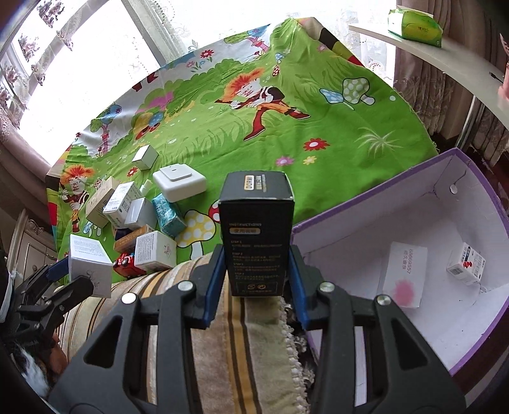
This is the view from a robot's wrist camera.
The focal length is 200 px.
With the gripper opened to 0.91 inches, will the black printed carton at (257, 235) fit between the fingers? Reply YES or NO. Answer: NO
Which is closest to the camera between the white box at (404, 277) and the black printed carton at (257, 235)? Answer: the black printed carton
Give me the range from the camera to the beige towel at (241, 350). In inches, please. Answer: 4.0 inches
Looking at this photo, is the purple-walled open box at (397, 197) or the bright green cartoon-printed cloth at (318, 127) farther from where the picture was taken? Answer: the bright green cartoon-printed cloth
